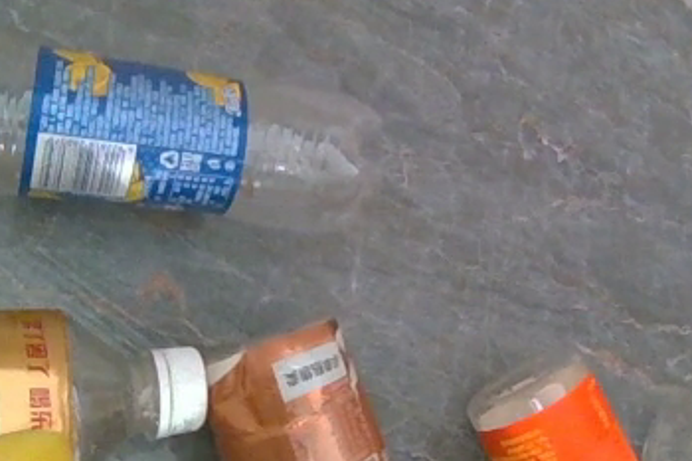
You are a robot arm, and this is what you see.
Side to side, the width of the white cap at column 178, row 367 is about 0.016 meters.
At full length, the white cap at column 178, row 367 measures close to 0.028 meters.
